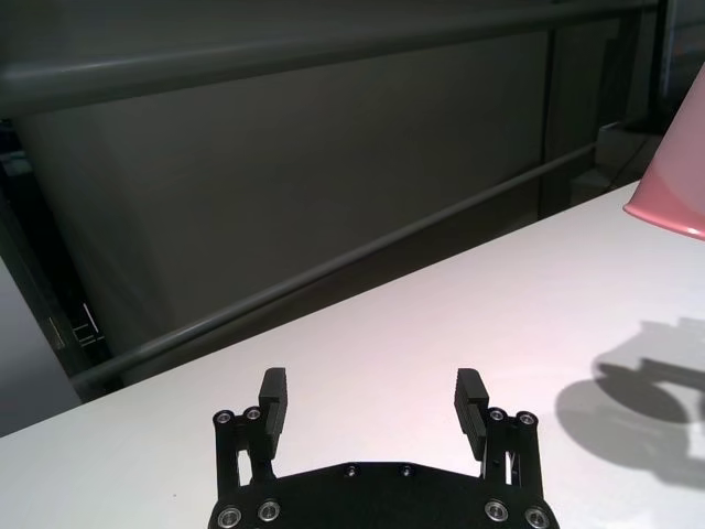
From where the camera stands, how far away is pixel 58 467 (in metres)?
0.29

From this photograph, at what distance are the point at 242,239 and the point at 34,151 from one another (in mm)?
360

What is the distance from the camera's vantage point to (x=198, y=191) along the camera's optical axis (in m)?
0.77

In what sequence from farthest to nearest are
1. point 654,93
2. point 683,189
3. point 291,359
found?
point 654,93
point 291,359
point 683,189

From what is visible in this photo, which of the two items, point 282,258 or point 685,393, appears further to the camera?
point 282,258

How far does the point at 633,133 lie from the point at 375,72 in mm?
694

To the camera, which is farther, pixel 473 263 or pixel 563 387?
pixel 473 263

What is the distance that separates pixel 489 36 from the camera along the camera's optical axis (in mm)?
807

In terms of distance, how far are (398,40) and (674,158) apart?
562 millimetres

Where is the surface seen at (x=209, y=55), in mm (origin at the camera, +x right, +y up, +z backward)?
(-169, 253, -521)

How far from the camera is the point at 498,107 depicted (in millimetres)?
1215

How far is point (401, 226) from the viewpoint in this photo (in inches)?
44.54

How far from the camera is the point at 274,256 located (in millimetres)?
919

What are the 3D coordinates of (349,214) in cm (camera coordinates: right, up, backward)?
(0.2, 11.5, -100.7)

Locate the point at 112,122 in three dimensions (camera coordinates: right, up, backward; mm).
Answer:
(-365, 218, -661)

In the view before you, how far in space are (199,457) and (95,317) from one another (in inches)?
23.51

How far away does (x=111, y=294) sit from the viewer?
75.2cm

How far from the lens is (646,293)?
0.39m

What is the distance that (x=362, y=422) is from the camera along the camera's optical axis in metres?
0.29

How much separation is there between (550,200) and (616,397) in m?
1.39

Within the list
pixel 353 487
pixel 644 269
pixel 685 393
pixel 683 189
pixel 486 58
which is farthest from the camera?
pixel 486 58

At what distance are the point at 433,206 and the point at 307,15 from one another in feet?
1.91
